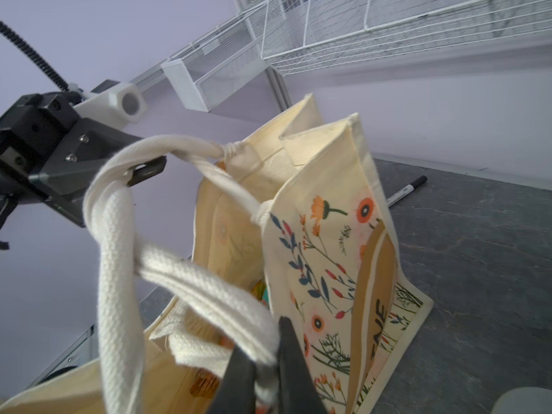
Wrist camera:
- camera proximity the spot at column 113, row 333 vs the spot at column 120, row 107: The spot at column 113, row 333
- excess range of the spot at column 449, row 184 relative to the spot at column 529, row 338: 18 centimetres
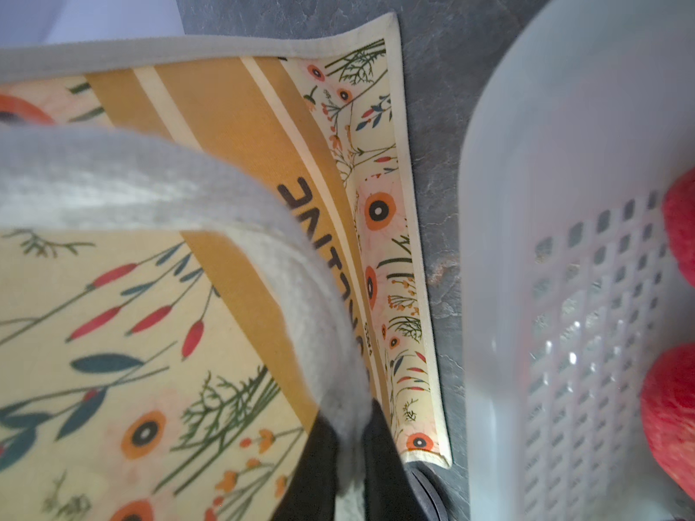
- camera proximity the spot at column 469, row 63 vs the spot at column 533, row 501: The spot at column 533, row 501
- excess range of the spot at column 200, row 28 relative to the spot at column 474, row 423: 34 centimetres
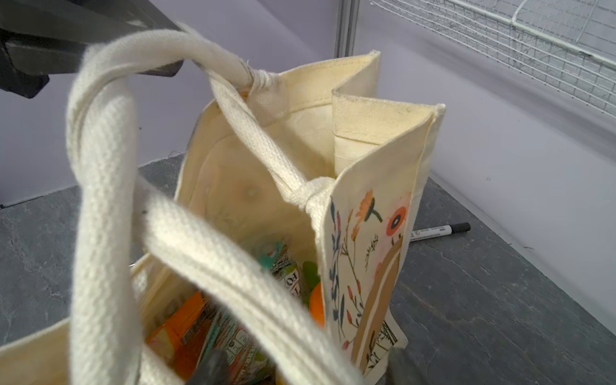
- camera proximity the spot at column 239, row 23 vs the spot at column 82, row 339: The spot at column 82, row 339
- excess range of the spot at column 604, row 162 relative to the spot at column 334, row 140: 17 centimetres
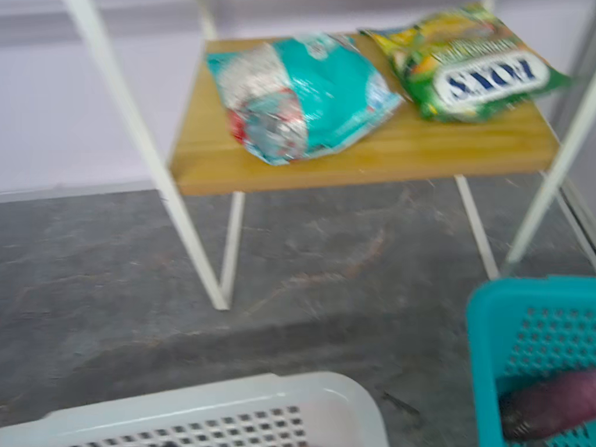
- camera proximity the spot at column 60, row 176 vs the spot at column 43, row 293: The spot at column 43, row 293
